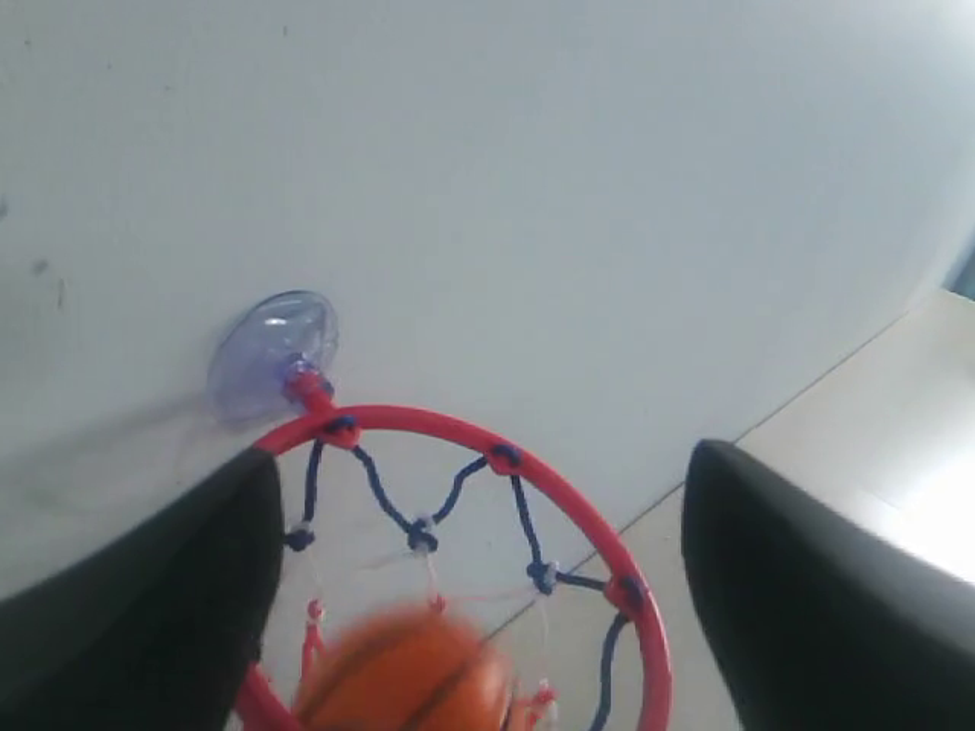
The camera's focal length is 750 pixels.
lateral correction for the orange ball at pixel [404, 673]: left
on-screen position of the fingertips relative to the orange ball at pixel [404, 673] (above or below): above
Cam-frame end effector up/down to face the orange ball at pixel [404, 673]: down
